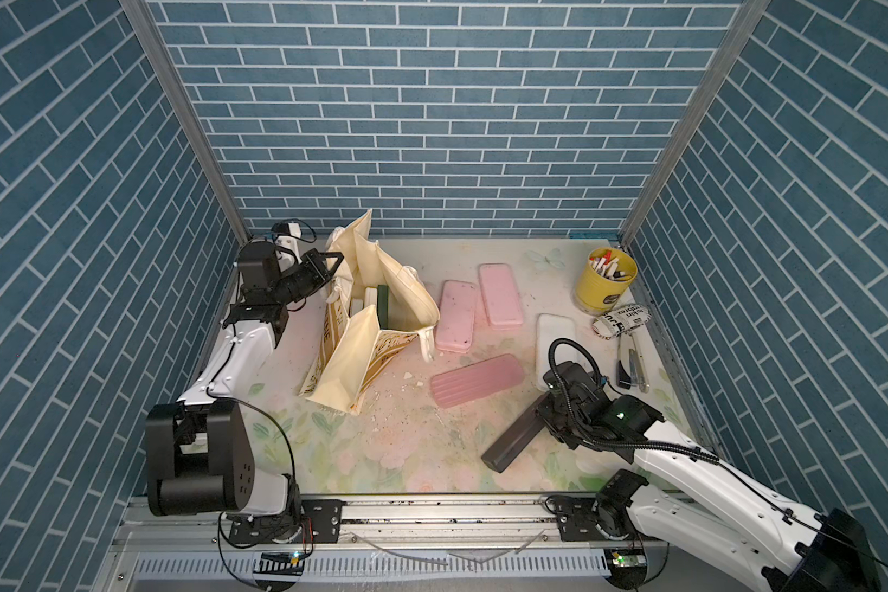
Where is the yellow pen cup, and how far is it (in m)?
(607, 273), 1.016 m
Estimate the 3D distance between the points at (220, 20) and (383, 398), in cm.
86.5
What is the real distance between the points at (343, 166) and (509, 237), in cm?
55.7
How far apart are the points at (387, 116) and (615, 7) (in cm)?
52.2
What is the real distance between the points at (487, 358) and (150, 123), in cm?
90.9
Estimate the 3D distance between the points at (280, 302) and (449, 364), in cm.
46.1
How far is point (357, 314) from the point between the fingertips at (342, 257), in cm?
17.5
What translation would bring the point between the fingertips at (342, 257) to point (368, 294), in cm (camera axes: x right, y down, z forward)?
3.4, 8.5, 15.0
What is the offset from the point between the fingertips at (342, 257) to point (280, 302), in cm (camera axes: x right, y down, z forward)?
-7.4, 8.3, -16.4
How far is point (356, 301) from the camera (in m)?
0.97
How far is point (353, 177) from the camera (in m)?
1.10
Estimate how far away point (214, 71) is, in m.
0.89
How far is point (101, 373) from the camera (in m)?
0.70
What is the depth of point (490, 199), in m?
1.16
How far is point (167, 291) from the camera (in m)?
0.89
